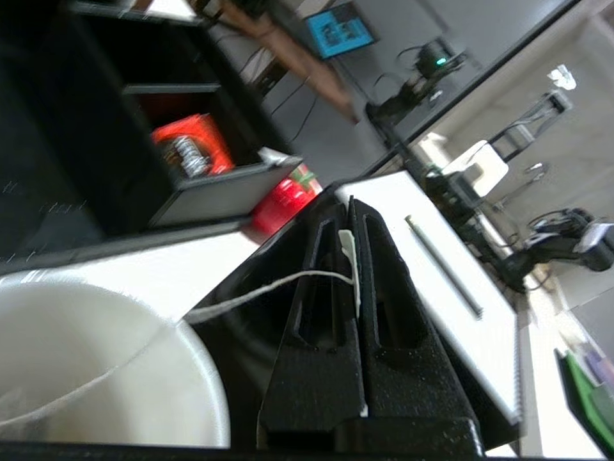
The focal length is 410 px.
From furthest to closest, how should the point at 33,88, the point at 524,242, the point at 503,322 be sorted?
the point at 524,242 → the point at 33,88 → the point at 503,322

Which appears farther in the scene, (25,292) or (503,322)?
(503,322)

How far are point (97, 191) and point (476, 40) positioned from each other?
1541 mm

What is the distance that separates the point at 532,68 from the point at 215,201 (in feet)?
6.048

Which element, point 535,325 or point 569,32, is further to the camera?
point 569,32

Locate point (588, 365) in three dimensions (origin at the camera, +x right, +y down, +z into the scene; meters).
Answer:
(0.893, 0.427, 1.276)

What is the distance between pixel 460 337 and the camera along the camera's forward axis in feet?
0.600

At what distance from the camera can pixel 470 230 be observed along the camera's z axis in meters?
1.264

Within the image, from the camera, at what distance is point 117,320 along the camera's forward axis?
13.1cm

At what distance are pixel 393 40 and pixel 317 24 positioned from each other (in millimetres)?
306

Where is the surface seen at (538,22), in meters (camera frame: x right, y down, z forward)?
(0.778, -0.698, 1.367)

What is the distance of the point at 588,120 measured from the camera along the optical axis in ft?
5.719

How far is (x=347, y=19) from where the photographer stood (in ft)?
4.947

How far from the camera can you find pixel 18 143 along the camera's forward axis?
266 mm

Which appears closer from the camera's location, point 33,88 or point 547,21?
point 33,88

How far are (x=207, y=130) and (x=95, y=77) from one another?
86 millimetres

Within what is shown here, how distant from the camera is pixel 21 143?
0.268 meters

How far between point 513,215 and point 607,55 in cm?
72.9

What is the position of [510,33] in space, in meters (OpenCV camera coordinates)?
(0.706, -0.680, 1.409)

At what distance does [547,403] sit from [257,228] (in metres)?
0.673

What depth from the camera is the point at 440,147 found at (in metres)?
1.867

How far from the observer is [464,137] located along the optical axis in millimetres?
1980

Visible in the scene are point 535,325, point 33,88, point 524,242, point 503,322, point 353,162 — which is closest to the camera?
point 503,322
